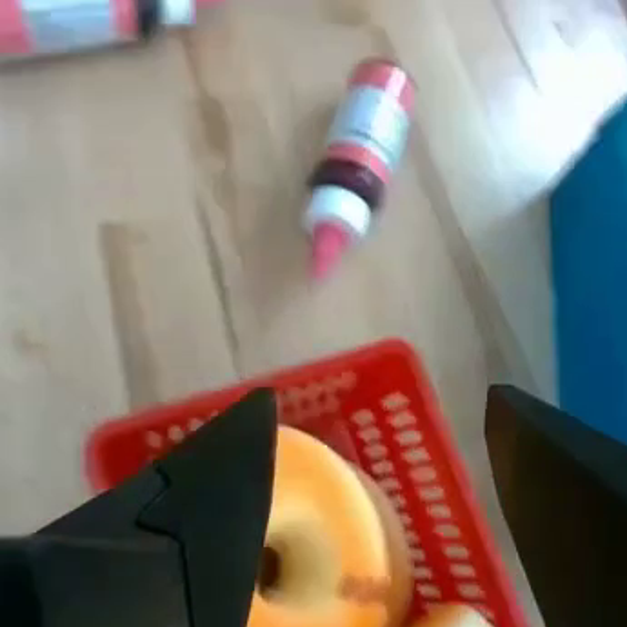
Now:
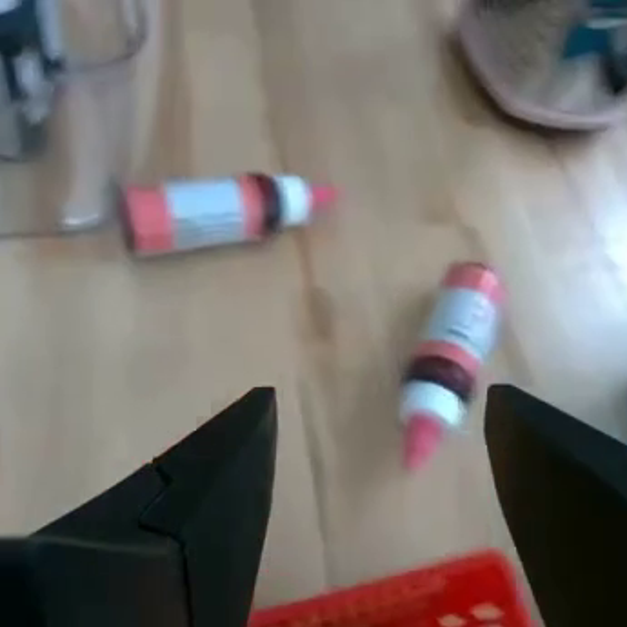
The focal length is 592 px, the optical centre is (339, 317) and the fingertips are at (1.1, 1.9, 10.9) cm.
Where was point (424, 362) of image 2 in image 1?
[329, 166]
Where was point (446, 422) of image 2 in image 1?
[353, 228]
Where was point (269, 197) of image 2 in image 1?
out of view
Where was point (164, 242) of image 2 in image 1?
[19, 44]
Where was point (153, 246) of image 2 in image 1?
[6, 48]
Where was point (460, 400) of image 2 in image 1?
[368, 207]
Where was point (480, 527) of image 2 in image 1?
[388, 326]
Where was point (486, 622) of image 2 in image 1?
[394, 411]
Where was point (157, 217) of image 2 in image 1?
[6, 10]
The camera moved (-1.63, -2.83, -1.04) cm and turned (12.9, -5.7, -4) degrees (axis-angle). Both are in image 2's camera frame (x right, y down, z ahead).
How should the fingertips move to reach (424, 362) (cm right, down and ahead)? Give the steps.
Match in image 1: (329, 166)
Lens distortion: small
Without the rotation = (329, 166) rotated by (-12.9, 5.7, 4) degrees = (393, 304)
Shift in y = 304 - 362 = -58 px
Pixels from centre = 304 - 317 = -13 px
Depth = (focal length · move down - pixels from centre · move ahead) / shift = (592 · (-2.83) - (-13) · (-1.04)) / (-58) = (-1675.36 - 13.52) / (-58) = -1688.88 / (-58) = 29.1 cm
Right of the camera = (x - centre x) · depth / focal length = (424 - 339) · 29.1 / 592 = 4.2 cm
Down from the camera = (y - centre y) · depth / focal length = (362 - 317) · 29.1 / 592 = 2.2 cm
Offset = (right, down, depth) - fingertips = (4.2, 2.2, 29.1) - (1.1, 1.9, 10.9) = (3.1, 0.3, 18.2) cm
If I closed now, would that point be between the fingertips? no
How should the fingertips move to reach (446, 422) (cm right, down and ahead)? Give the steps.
Match in image 1: (353, 228)
Lens distortion: small
Without the rotation = (353, 228) rotated by (-12.9, 5.7, 4) degrees = (414, 365)
Shift in y = 365 - 422 = -57 px
Pixels from centre = 365 - 317 = 48 px
Depth = (focal length · move down - pixels from centre · move ahead) / shift = (592 · (-2.83) - 48 · (-1.04)) / (-57) = (-1675.36 - (-49.92)) / (-57) = -1625.44 / (-57) = 28.5 cm
Right of the camera = (x - centre x) · depth / focal length = (446 - 339) · 28.5 / 592 = 5.2 cm
Down from the camera = (y - centre y) · depth / focal length = (422 - 317) · 28.5 / 592 = 5.1 cm
Offset = (right, down, depth) - fingertips = (5.2, 5.1, 28.5) - (1.1, 1.9, 10.9) = (4.1, 3.2, 17.6) cm
If I closed now, would that point be between the fingertips? no
